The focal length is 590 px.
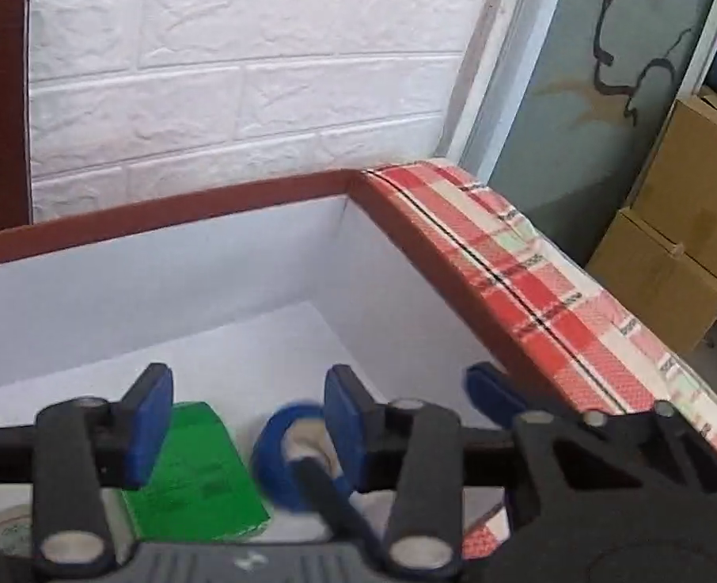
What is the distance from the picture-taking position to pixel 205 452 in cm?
25.5

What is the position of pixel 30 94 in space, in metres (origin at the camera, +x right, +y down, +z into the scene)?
(-0.194, -0.118, 0.301)

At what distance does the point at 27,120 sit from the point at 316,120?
0.262 metres

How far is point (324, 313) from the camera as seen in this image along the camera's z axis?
341mm

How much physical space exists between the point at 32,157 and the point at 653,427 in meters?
0.364

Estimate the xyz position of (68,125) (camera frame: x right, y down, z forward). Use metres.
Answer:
(-0.183, -0.106, 0.334)

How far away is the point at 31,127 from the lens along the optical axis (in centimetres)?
31.5

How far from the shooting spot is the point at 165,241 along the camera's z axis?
0.250 m

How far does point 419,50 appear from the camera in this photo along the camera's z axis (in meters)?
0.530

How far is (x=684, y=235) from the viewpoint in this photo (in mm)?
1059

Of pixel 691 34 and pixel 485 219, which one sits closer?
pixel 485 219

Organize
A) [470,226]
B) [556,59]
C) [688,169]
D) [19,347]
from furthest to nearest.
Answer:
[688,169], [556,59], [470,226], [19,347]

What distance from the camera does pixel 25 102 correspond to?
11.16 inches

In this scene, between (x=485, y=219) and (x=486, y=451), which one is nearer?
(x=486, y=451)

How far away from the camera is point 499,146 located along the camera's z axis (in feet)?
2.217

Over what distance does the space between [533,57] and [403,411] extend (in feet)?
1.963

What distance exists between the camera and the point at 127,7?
0.312 meters

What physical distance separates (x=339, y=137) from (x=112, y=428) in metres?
0.468

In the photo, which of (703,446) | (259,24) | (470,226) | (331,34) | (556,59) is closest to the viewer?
(703,446)

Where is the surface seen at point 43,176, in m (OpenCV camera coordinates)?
(-0.206, -0.075, 0.345)

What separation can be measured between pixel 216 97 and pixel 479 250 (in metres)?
0.235

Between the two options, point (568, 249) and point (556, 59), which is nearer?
point (556, 59)

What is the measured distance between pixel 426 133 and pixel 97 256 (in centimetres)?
46.5
